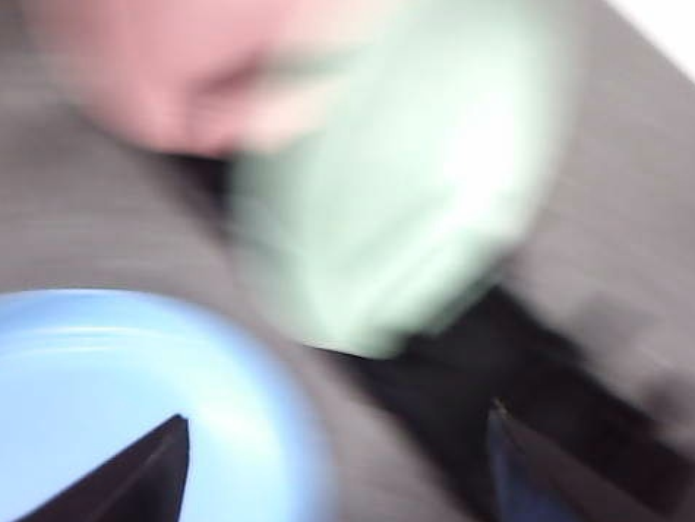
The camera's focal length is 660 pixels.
Need the farther of the point at x=571, y=483 and the point at x=384, y=201 from the camera. Answer: point at x=384, y=201
Quick one: depth of the blue plate near x=50, y=413 (millimeters)? Just the number. Answer: 288
What's the z-distance of the point at x=350, y=518 from the camera (millimeters)? Just the number. Answer: 314
depth from camera for the point at x=205, y=369
[millimeters] Just the number. Answer: 321
